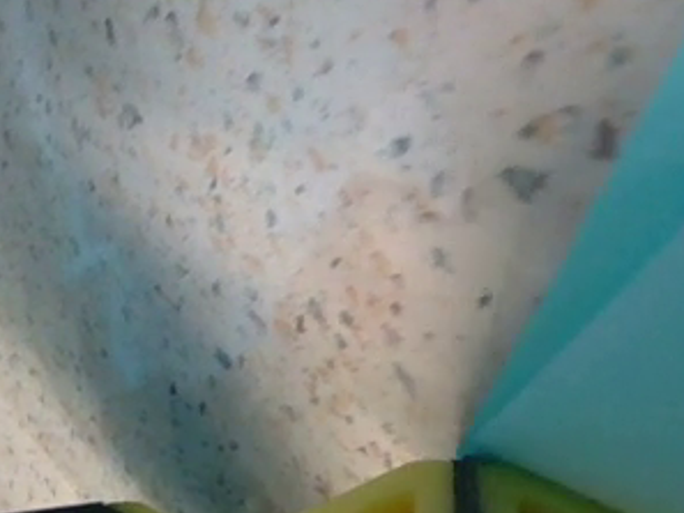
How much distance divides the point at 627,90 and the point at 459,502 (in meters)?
0.039

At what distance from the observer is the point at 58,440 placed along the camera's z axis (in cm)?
22.3

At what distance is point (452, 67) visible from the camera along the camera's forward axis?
7.6 centimetres

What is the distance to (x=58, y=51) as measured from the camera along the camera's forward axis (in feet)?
0.459

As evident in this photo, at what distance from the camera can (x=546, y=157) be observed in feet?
0.234

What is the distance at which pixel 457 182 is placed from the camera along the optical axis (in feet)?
0.265

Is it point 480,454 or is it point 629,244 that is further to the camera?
point 480,454

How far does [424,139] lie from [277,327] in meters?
0.044

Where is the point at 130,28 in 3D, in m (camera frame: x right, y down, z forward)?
(-0.027, -0.030, 0.119)

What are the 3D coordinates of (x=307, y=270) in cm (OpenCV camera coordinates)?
(-0.4, 0.1, 10.7)

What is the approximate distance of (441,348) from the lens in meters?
0.092

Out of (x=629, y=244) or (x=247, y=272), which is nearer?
(x=629, y=244)

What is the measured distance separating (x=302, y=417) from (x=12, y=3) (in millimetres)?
82

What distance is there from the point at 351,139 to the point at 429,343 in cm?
2.3

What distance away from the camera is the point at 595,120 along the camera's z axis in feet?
0.217

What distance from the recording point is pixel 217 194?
0.117 m

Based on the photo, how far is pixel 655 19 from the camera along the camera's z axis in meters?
0.059

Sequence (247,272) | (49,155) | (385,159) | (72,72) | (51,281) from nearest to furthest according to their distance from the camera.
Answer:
(385,159)
(247,272)
(72,72)
(49,155)
(51,281)

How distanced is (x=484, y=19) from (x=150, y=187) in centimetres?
7.3

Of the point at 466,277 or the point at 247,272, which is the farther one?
the point at 247,272

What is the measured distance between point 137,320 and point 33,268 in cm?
4.4

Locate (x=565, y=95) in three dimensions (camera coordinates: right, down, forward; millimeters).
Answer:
(17, -12, 67)

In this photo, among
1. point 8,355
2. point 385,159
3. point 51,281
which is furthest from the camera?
point 8,355
